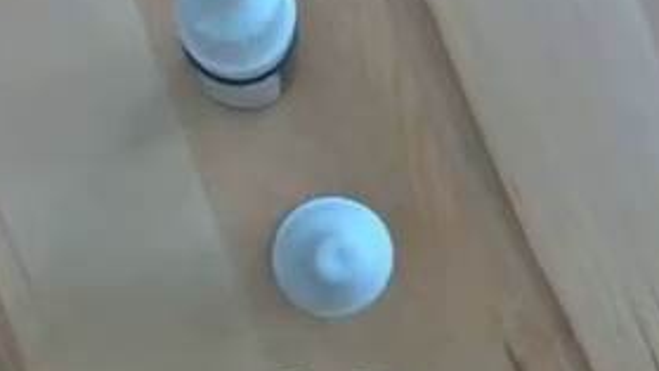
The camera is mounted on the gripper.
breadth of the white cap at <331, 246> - 2 cm.
